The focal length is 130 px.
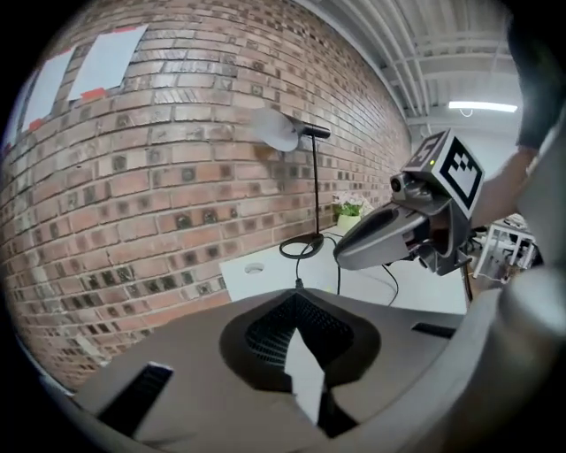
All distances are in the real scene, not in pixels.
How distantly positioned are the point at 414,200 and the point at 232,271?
0.431 metres

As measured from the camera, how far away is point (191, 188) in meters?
0.312

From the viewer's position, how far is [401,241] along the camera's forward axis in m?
0.105

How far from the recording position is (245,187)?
0.409 metres

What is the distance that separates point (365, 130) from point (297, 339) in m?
1.208

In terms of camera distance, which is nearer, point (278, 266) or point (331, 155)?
point (278, 266)

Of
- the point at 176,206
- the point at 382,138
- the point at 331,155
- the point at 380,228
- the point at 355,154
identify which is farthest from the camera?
the point at 382,138

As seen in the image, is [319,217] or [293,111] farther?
[319,217]

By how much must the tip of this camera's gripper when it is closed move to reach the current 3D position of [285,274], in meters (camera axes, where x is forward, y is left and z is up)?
(0.243, 0.029, -0.091)

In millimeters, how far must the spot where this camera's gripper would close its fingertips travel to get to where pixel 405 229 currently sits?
107

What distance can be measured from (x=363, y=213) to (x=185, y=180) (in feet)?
2.404

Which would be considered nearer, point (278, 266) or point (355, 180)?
point (278, 266)

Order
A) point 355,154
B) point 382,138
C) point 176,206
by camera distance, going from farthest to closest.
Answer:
1. point 382,138
2. point 355,154
3. point 176,206

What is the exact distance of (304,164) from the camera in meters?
0.534

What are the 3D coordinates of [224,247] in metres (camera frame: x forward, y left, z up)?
(0.401, 0.222, -0.081)

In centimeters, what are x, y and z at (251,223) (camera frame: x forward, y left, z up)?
(44.7, 14.1, -0.3)

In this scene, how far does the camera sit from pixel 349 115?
2.177 feet

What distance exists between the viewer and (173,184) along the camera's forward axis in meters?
0.280

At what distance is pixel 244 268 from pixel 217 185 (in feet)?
0.854

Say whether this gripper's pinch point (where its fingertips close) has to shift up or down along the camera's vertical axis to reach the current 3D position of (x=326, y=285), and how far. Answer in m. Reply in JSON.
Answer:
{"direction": "down", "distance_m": 0.100}

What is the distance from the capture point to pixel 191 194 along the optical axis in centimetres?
31.6

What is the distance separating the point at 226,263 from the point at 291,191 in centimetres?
35.3

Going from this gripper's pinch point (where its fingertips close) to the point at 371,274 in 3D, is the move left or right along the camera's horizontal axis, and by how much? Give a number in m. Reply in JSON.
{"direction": "right", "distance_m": 0.210}

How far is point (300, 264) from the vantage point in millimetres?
394

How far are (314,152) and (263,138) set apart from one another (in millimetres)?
188

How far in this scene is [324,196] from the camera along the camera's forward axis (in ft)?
2.120

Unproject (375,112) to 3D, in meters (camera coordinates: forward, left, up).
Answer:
(0.890, -0.751, 1.001)
